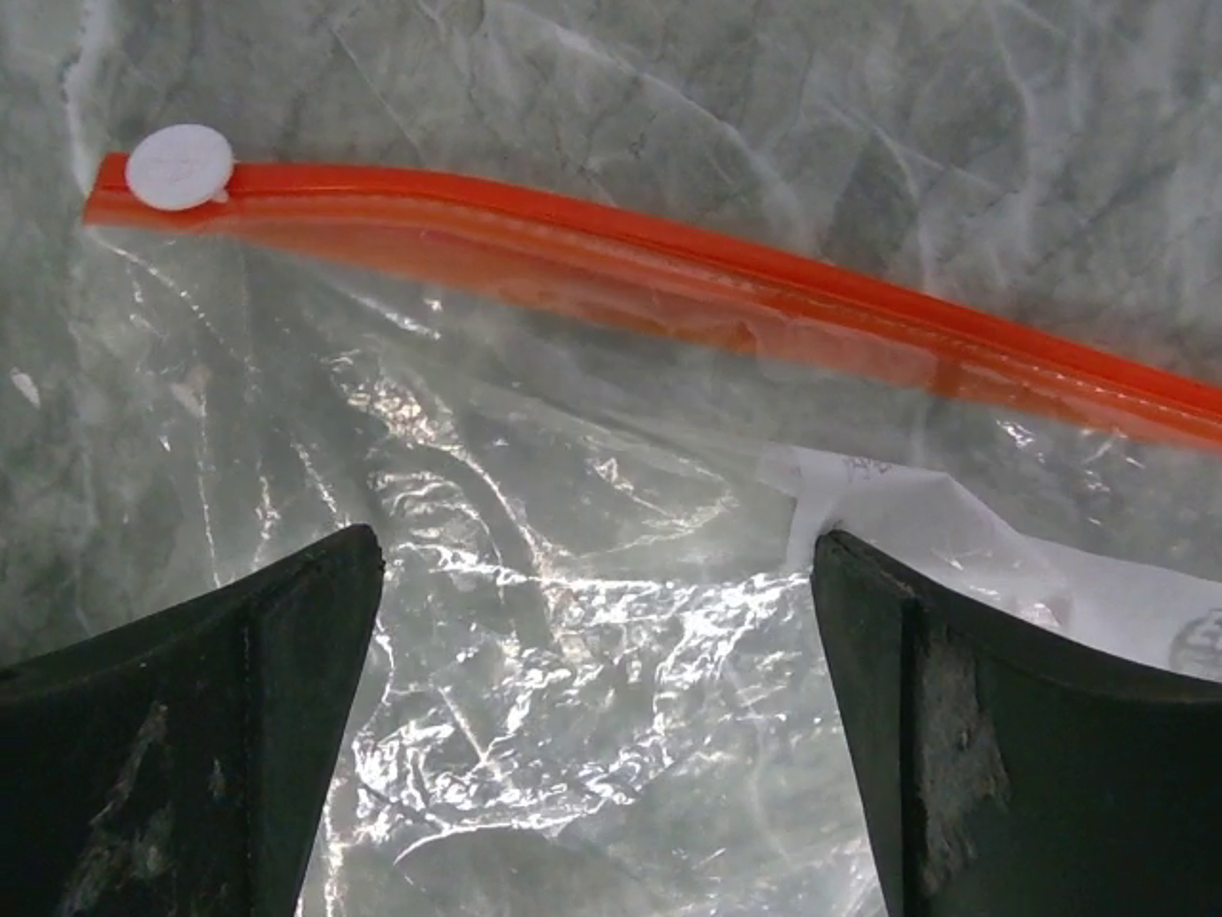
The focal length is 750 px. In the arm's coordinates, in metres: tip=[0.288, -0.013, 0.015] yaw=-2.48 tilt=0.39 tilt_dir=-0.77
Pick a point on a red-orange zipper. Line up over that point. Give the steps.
Red-orange zipper: pixel (524, 247)
Where the gripper would land: (612, 514)
Offset right in the image ≈ -0.013 m
Offset up in the image ≈ 0.056 m
Image right, in the arm's axes = (cos(yaw), sin(yaw)) = (cos(-2.48), sin(-2.48)) = (-0.789, -0.614)
Image up, in the arm's axes = (-sin(yaw), cos(yaw)) = (0.614, -0.789)
Move = offset right × image right + offset up × image up = -0.013 × (-0.789, -0.614) + 0.056 × (0.614, -0.789) = (0.045, -0.036) m
Target = tip + move = (0.288, -0.013) + (0.045, -0.036) = (0.333, -0.049) m
Length of the move = √(0.045² + (-0.036)²) = 0.058 m
Already lined up (within 0.02 m)? 0.058 ≥ 0.02, so no
